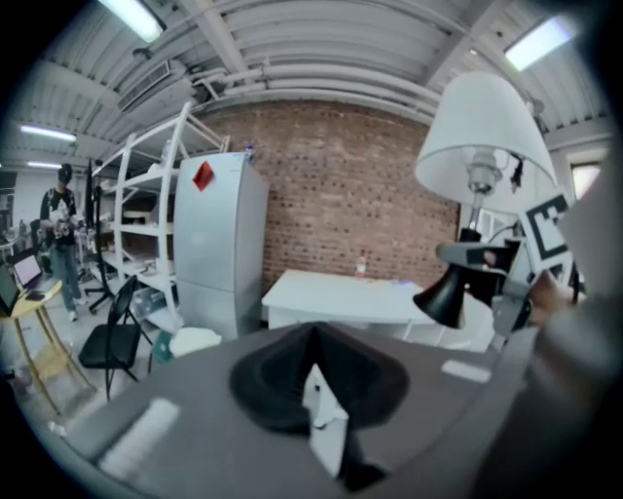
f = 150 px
(1) From the viewpoint of this shot, is the spot at pixel column 224, row 220 under 0.5 metres away?
Solution: No.
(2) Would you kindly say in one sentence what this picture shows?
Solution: It shows a wide-angle view of a workshop-like room with a refrigerator, shelves, tables, a white-shaded lamp and a person standing in the background.
(3) What's the camera's distance to the table seen at column 341, row 293? Roughly is fine.
Solution: 0.90 metres.
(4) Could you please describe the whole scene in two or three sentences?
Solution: This is a fisheye view of an indoor workspace with a brick wall, a silver refrigerator, white shelving and a white table. A lamp with a white shade stands on the right, and a dark gripper-like part is in the foreground over a grey surface. On the left, a person stands near a black folding chair and a table with a laptop.
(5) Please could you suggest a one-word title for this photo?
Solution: Workspace
